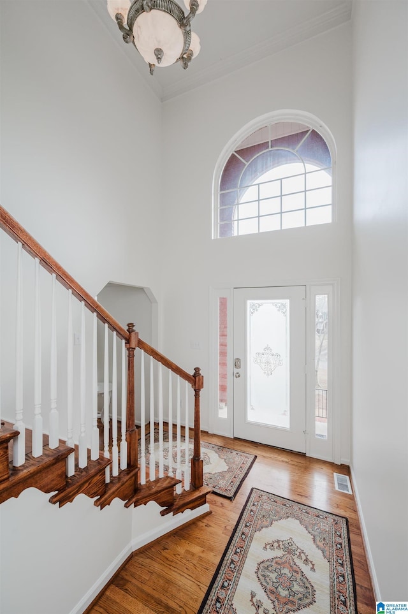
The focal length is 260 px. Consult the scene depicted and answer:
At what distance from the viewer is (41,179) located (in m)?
2.28

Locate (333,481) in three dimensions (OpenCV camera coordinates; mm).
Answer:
(1245, 1677, 2512)

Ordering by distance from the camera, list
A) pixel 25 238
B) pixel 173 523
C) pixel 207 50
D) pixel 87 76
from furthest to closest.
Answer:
pixel 207 50, pixel 87 76, pixel 173 523, pixel 25 238

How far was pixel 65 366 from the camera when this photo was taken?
8.14 ft

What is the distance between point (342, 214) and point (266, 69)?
6.97ft

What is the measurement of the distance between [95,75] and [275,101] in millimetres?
2072

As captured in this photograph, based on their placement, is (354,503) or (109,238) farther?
(109,238)

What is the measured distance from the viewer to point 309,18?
2.89m

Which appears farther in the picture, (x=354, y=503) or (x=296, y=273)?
(x=296, y=273)

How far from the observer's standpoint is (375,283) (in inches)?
62.8

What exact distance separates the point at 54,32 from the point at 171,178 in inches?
72.6

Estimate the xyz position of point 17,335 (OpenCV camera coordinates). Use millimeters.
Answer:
(-769, 116, 1079)

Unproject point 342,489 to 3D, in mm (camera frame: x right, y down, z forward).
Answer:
(1277, 1679, 2410)

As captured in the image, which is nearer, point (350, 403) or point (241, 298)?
point (350, 403)

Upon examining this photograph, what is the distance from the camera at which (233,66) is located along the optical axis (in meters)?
3.40

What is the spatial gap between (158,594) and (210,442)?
1839mm

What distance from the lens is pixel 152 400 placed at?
1920mm

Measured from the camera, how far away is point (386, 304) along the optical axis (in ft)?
4.37

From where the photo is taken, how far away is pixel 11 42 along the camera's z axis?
6.72 feet

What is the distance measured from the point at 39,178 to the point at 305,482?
3.68 m

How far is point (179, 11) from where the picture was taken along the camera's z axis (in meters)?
1.56

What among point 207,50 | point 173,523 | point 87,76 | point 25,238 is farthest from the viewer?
point 207,50

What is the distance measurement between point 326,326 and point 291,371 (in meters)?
0.64
